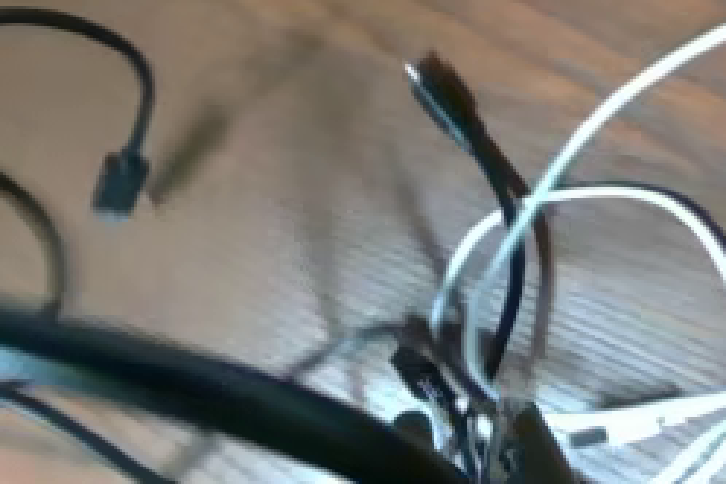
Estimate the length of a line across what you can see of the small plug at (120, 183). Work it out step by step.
Real span ≈ 2.9 cm
Edge pixels: (109, 218), (132, 149)
Span in the image = sqrt((132 - 109)^2 + (218 - 149)^2) = 73 px
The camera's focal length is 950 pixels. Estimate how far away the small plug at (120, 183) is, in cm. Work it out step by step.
Depth = focal length * real span / span in the image = 950 * 2.9 / 73 = 37.7 cm
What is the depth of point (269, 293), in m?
0.34
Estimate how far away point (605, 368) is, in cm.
28.7
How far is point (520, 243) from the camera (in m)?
0.30
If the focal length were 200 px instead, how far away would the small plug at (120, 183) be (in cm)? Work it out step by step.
Depth = focal length * real span / span in the image = 200 * 2.9 / 73 = 7.9 cm
